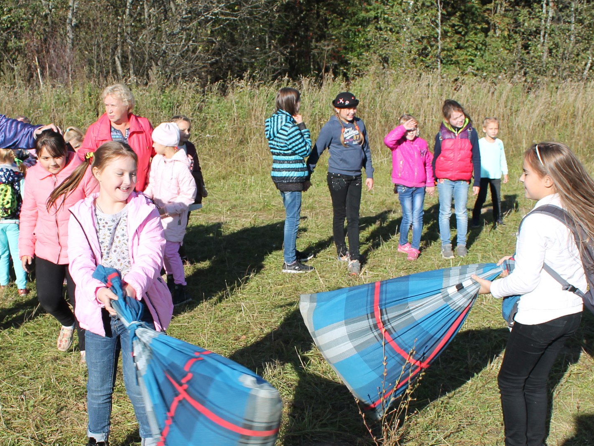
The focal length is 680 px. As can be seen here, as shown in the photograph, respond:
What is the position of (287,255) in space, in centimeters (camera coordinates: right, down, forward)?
(-12, 38, 777)

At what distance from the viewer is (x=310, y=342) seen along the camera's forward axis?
5635 millimetres

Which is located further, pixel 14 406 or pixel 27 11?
pixel 27 11

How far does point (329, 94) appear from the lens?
16074mm

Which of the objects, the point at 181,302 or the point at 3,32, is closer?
the point at 181,302

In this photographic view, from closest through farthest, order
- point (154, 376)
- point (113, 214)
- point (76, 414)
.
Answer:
point (154, 376), point (113, 214), point (76, 414)

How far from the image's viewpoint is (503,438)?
13.9 ft

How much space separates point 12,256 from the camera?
6753 mm

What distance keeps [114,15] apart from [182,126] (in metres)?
12.8

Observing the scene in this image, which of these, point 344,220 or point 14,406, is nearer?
point 14,406

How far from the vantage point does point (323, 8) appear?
29322 millimetres

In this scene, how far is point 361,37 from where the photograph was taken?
2801cm

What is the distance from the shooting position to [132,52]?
19.0 metres

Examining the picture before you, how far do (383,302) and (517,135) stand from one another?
41.5 feet

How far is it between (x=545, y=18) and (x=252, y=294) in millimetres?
22073

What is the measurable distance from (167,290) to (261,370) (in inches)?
69.5

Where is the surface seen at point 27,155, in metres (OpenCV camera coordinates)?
(-2.75, -0.69, 6.79)

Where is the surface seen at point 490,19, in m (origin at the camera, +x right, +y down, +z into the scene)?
(7.27, -7.65, 26.95)

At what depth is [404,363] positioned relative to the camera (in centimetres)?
387

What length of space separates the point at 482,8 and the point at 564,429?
25.2m

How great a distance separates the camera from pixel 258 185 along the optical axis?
13.0m

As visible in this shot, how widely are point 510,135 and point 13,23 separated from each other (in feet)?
44.1

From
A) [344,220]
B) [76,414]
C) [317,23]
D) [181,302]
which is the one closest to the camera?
[76,414]
